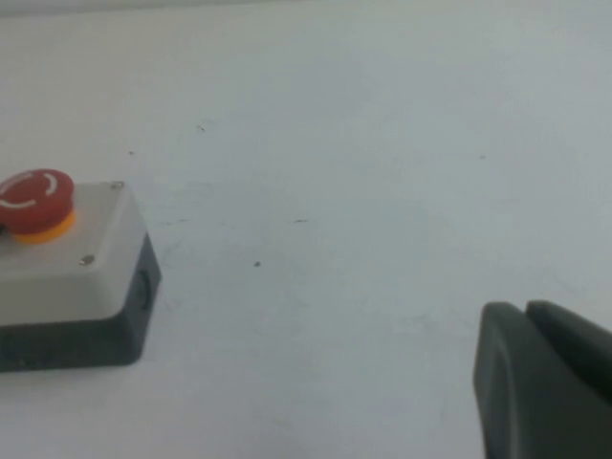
How far from the camera would you say the point at (46, 193) is?
Options: 98.9 cm | 51.6 cm | 14.0 cm | 26.9 cm
Answer: 26.9 cm
What is the direct line distance between the point at (315, 277) and the point at (46, 193)?
Options: 7.9 cm | 14.9 cm | 2.2 cm | 4.2 cm
Answer: 14.9 cm
Give the 3D distance separating the point at (54, 272) and the point at (569, 382).
Options: 23.7 cm | 12.6 cm
Answer: 23.7 cm
Hey, which is nearer the camera, the point at (54, 272) or the point at (315, 277)?
Options: the point at (315, 277) | the point at (54, 272)
Answer: the point at (54, 272)
Depth order question: does the point at (366, 329) come after the point at (554, 109) going away from the camera?
Options: Yes | No
Answer: No
Find the depth of the point at (145, 147).
Options: 47.1 cm | 98.7 cm | 68.2 cm | 32.5 cm
Answer: 47.1 cm
